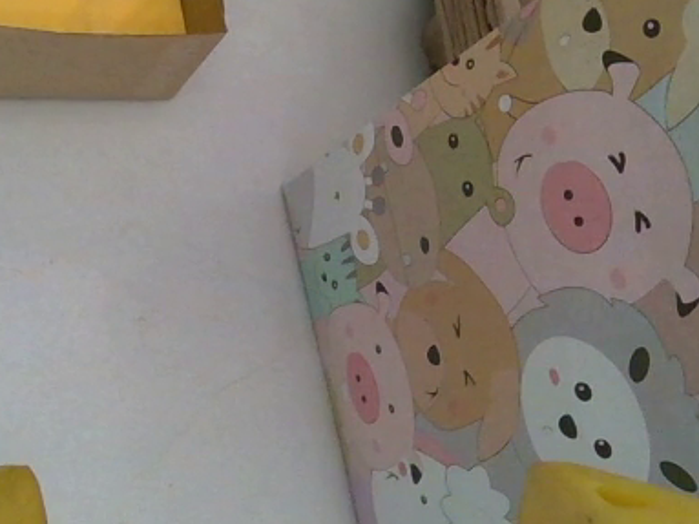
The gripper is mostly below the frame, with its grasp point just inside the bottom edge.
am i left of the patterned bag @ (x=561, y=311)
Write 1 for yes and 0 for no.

1

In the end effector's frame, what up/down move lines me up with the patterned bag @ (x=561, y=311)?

down 4.1 centimetres

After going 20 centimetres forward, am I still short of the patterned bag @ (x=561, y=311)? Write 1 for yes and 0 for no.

0

